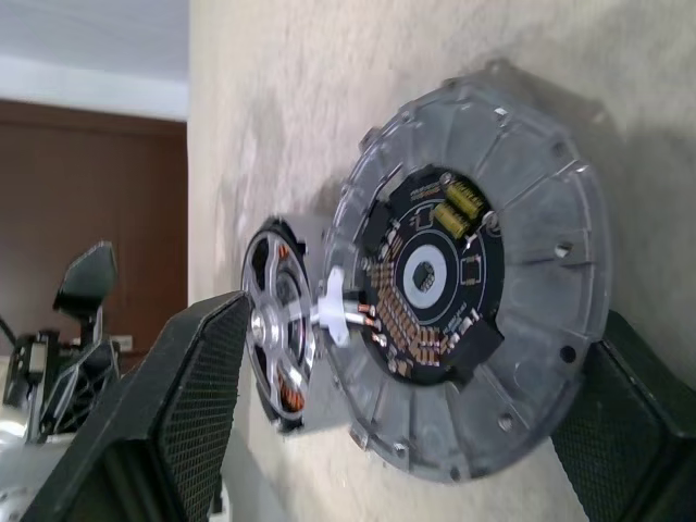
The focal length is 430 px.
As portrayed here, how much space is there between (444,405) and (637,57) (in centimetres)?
8.0

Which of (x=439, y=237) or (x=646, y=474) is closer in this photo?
(x=646, y=474)

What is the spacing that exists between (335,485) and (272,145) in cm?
20.0

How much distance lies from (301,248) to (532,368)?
4.03 inches

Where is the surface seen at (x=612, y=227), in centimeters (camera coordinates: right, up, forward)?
(5.6, 0.7, 8.7)

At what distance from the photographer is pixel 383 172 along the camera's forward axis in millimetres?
118

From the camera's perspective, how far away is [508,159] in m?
0.083

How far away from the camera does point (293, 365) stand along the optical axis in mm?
164

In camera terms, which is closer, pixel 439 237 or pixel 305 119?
pixel 439 237

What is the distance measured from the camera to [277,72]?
26.6 centimetres

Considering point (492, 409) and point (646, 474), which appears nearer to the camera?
point (646, 474)

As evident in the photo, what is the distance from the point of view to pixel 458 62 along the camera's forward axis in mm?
125

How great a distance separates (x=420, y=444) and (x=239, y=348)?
47mm

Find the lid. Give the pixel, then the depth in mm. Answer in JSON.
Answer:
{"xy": [469, 295], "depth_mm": 94}

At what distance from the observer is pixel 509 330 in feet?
0.273

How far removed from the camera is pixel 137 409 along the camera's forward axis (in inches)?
2.35

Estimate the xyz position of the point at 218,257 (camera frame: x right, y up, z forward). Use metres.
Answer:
(-0.122, 0.004, 0.426)

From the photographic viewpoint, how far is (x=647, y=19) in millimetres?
80
